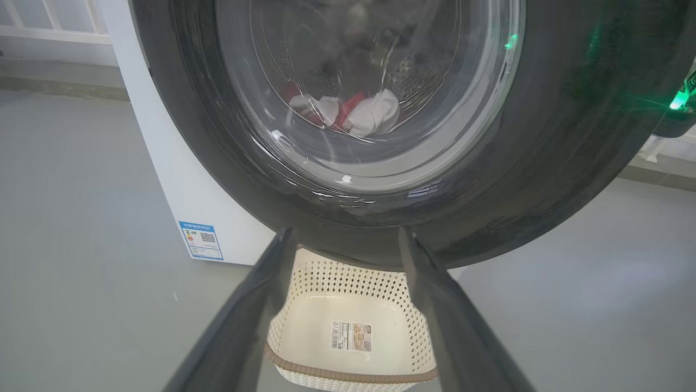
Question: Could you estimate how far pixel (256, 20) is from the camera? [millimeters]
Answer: Around 328 millimeters.

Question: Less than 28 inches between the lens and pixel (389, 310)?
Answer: Yes.

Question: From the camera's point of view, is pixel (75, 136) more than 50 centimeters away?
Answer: Yes.

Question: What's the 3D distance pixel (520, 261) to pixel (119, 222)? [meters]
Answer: Around 1.084 meters.

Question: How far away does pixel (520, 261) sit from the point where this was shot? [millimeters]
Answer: Around 748 millimeters.

